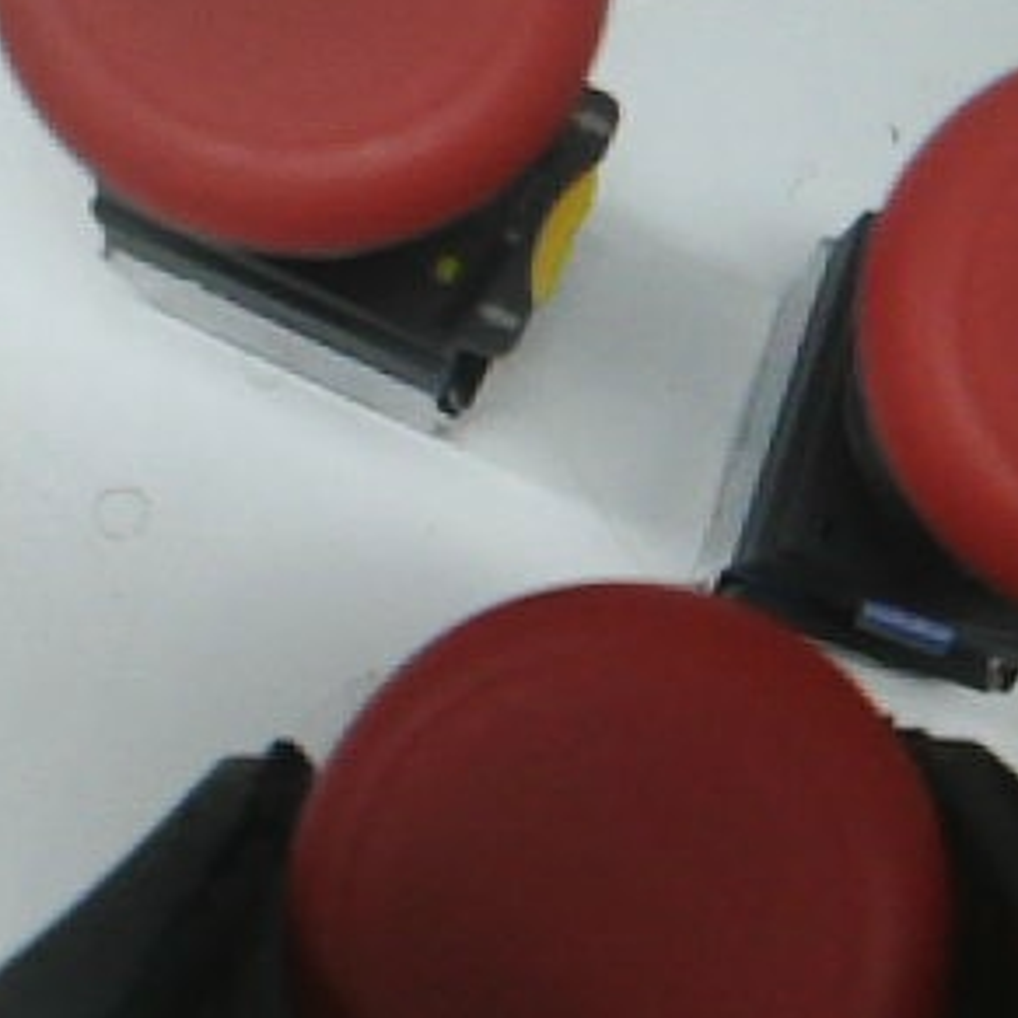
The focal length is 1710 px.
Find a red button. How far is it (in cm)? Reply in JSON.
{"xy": [624, 893], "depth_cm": 10.0}
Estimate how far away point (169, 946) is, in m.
0.09
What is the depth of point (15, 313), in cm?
17.4
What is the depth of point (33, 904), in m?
0.17
